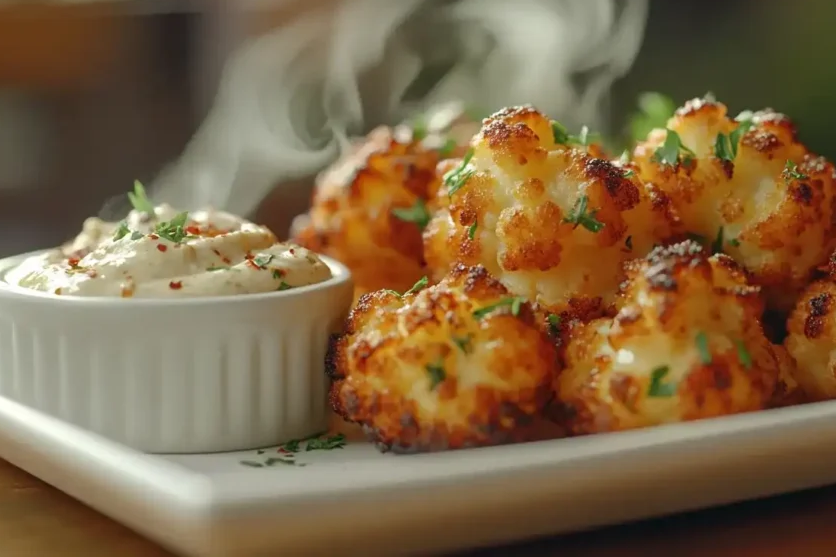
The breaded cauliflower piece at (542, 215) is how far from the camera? 34.6 cm
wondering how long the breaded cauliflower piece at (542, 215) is 4.5 cm
